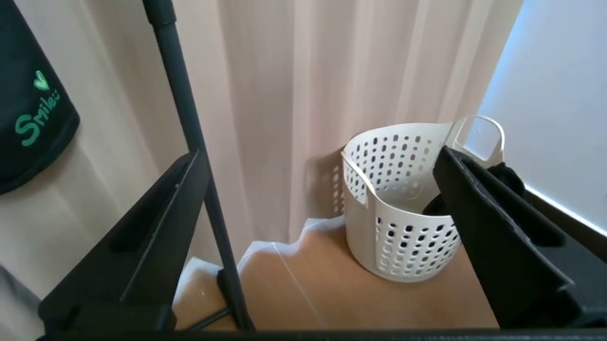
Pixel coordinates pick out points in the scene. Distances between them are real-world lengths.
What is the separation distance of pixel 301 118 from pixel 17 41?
0.508 metres

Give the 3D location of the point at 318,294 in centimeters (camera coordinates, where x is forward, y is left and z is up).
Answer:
(88.8, -5.1, -35.7)

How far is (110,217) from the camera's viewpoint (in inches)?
25.81

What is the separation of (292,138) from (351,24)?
28.1cm

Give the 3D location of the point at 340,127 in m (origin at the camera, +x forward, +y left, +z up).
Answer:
(0.838, -0.108, 0.113)

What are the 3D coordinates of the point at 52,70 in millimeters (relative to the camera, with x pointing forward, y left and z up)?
(436, 348, 139)

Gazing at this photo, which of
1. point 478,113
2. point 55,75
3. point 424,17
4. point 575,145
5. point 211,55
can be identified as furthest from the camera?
point 478,113

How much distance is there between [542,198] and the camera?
103.0cm

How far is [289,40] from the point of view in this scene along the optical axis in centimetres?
59.8

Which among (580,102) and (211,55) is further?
(580,102)

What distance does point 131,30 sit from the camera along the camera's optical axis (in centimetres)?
50.2

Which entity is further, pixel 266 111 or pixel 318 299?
pixel 318 299

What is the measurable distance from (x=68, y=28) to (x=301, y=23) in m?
0.387

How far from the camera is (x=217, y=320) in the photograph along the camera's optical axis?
0.825 meters

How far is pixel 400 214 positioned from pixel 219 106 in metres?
0.460

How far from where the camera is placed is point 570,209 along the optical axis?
3.175ft

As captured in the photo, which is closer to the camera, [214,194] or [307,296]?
[214,194]

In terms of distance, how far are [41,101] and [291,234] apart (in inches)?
27.71

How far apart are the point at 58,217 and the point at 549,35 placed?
4.319 feet

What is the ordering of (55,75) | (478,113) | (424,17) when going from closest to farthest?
1. (55,75)
2. (424,17)
3. (478,113)

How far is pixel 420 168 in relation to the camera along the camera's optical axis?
1.029 meters

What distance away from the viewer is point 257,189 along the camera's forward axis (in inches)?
33.89

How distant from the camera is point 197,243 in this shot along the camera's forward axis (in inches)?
34.86
